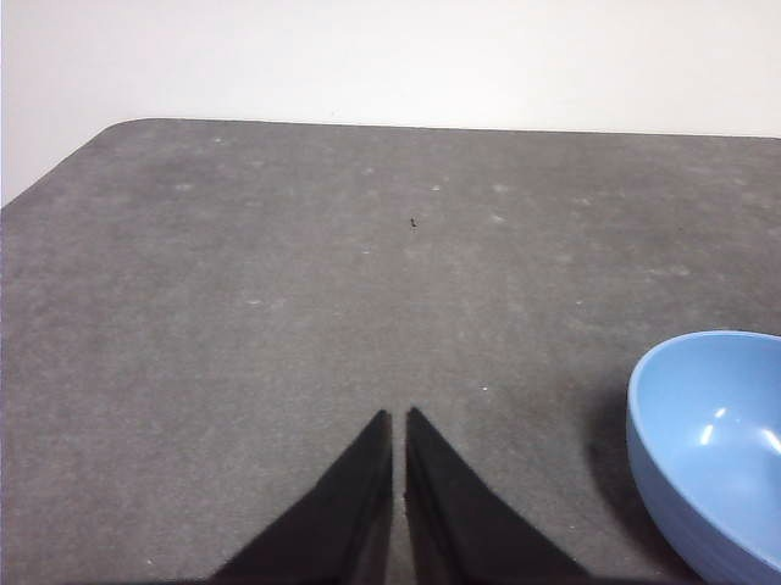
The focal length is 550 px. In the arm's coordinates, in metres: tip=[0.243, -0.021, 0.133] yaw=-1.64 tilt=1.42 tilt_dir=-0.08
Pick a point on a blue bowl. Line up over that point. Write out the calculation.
Blue bowl: pixel (715, 445)
Where the gripper would land: below the image
Error right in the image ≈ 0.152 m
Error up in the image ≈ 0.102 m
Image right, in the arm's axes = (cos(yaw), sin(yaw)) = (cos(-1.64), sin(-1.64)) = (-0.069, -0.998)
Image up, in the arm's axes = (-sin(yaw), cos(yaw)) = (0.998, -0.069)
Move = error right × image right + error up × image up = 0.152 × (-0.069, -0.998) + 0.102 × (0.998, -0.069) = (0.091, -0.159) m
Goal = tip + move = (0.243, -0.021) + (0.091, -0.159) = (0.334, -0.180) m
Distance to move = √(0.091² + (-0.159)²) = 0.183 m
Lined up before the move (within 0.02 m)? 0.183 ≥ 0.02, so no
